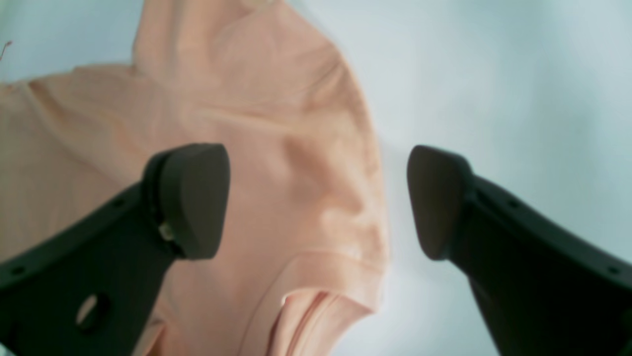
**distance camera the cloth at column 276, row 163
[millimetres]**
199 mm

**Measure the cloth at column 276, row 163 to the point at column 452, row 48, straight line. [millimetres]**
137 mm

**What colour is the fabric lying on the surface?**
The fabric is a peachy pink.

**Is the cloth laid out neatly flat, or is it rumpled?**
It's rumpled, with creases and folded-over edges.

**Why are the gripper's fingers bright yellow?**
They're black, not yellow.

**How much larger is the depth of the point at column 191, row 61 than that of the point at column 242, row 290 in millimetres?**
52 mm

